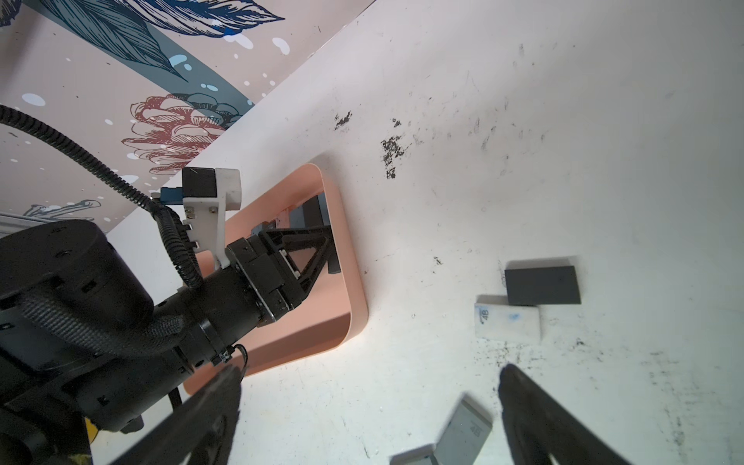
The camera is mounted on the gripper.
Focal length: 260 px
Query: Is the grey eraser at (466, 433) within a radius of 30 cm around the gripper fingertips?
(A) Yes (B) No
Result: A
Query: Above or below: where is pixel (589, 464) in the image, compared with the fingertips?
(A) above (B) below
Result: B
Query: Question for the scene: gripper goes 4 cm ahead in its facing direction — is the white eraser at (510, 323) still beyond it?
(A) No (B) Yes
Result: B
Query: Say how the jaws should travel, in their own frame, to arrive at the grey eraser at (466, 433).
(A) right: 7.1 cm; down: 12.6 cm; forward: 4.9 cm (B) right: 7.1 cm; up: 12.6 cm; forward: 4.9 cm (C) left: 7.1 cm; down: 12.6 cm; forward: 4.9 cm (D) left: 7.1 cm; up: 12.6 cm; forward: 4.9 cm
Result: A
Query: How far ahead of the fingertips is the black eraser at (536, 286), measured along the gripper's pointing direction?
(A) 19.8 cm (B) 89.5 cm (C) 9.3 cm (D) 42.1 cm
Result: C
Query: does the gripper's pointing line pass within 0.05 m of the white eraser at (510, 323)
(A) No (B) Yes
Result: A
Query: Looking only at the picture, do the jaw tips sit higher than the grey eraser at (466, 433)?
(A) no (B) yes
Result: B
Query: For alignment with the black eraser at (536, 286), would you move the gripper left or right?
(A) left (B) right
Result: B
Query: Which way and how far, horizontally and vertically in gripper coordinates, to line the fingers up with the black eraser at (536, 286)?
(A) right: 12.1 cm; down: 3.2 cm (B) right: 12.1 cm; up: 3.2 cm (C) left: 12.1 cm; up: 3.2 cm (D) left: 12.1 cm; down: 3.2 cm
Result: A
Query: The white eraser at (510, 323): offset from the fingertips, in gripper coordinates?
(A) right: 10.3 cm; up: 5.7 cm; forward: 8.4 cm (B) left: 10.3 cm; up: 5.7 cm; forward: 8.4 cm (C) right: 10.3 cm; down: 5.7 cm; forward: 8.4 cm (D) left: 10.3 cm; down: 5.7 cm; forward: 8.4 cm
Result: C
